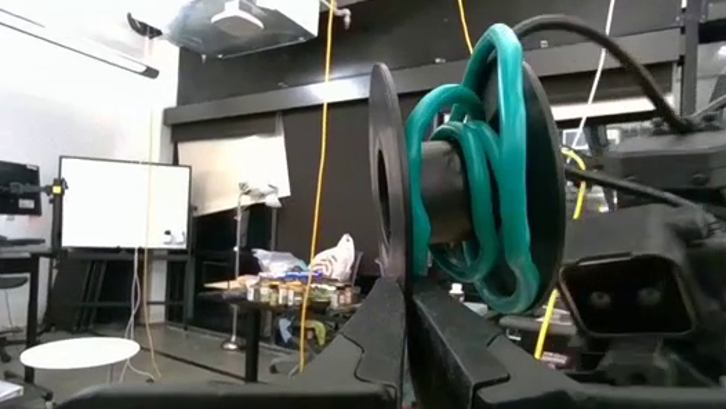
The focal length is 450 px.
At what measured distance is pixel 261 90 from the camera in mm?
4269

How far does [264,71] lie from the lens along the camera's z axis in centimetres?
428.4

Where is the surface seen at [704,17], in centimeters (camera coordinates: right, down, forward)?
(208.4, -113.8, 276.7)

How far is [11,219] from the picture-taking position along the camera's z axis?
2.745 meters

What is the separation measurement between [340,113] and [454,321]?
12.952 ft

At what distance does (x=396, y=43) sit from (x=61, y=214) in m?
2.797

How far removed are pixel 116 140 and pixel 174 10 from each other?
144.8cm

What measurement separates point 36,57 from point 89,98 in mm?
491

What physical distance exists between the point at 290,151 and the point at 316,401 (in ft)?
13.485

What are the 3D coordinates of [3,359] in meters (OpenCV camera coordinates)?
(-2.653, 1.146, 3.192)

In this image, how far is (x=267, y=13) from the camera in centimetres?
349.5

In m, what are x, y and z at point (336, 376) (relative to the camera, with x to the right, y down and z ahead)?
(-0.004, 0.023, 0.059)

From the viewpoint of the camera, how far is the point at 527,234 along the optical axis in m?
0.103

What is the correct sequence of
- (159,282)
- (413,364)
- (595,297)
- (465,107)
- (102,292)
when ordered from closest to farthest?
(413,364), (465,107), (595,297), (102,292), (159,282)

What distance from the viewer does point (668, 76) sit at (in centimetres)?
294.1

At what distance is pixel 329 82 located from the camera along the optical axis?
13.147 ft

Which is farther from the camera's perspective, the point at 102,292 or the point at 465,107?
the point at 102,292

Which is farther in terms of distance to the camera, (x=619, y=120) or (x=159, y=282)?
(x=159, y=282)

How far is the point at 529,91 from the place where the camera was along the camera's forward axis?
105 millimetres

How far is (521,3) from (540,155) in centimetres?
378.5

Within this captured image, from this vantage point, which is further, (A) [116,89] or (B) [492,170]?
(A) [116,89]

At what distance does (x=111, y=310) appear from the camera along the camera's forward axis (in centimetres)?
414.5

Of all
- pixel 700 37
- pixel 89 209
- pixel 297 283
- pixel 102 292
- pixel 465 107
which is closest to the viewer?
pixel 465 107
